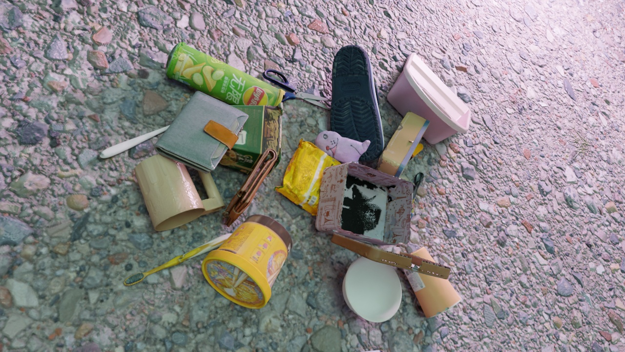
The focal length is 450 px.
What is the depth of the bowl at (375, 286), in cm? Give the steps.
Edges: (370, 259), (370, 322)
Physical span ~ 11.4 cm
Span in pixels = 322 - 259 = 63 px
Distance = focal length * physical span / span in pixels = 450 * 11.4 / 63 = 81.4 cm
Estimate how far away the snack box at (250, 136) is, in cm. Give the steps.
Edges: (247, 105), (247, 173)
Physical span ~ 12.1 cm
Span in pixels = 173 - 105 = 68 px
Distance = focal length * physical span / span in pixels = 450 * 12.1 / 68 = 80.1 cm
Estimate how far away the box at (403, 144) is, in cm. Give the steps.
Edges: (421, 116), (386, 173)
Physical span ~ 14.3 cm
Span in pixels = sqrt((421 - 386)**2 + (173 - 116)**2) = 67 px
Distance = focal length * physical span / span in pixels = 450 * 14.3 / 67 = 96.0 cm
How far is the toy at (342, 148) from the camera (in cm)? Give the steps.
Edges: (314, 140), (364, 152)
Physical span ~ 10.5 cm
Span in pixels = sqrt((364 - 314)**2 + (152 - 140)**2) = 51 px
Distance = focal length * physical span / span in pixels = 450 * 10.5 / 51 = 92.6 cm
